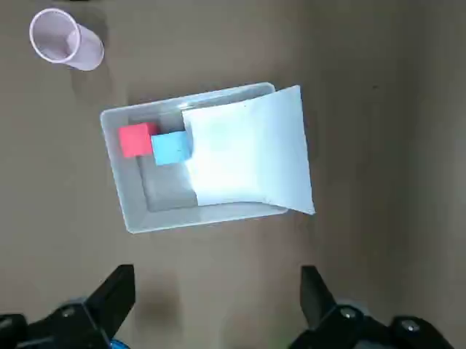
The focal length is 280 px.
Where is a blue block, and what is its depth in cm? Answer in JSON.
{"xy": [170, 147], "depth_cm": 56.2}
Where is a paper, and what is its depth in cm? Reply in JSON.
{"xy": [250, 158], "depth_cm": 61.7}
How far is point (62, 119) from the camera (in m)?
0.620
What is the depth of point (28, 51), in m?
0.597
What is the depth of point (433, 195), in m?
0.615
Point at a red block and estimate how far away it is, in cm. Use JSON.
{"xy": [135, 136], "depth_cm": 55.9}
